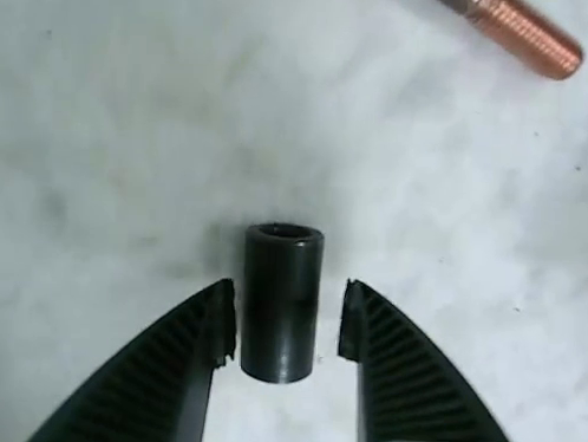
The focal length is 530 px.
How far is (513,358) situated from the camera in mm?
132

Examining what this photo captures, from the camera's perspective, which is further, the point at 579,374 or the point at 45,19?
the point at 579,374

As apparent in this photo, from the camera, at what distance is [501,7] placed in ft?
0.357

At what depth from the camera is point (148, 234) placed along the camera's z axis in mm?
119

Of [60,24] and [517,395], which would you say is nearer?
[60,24]

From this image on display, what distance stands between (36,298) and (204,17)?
0.235 feet

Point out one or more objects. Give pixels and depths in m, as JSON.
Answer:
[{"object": "black sleeve", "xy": [283, 304], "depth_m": 0.114}]

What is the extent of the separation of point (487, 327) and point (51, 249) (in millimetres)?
103

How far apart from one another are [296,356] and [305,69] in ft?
0.207

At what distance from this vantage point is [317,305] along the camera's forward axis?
0.121 metres

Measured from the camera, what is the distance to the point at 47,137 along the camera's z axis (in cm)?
11.4

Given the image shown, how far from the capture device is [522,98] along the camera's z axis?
0.398 ft

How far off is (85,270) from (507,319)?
10.0 centimetres

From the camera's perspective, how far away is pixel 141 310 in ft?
0.399

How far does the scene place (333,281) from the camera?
4.90 inches

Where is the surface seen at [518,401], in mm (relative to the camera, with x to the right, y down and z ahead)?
(57, 46, 134)

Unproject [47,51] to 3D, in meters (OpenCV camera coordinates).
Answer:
(-0.051, -0.035, 0.111)
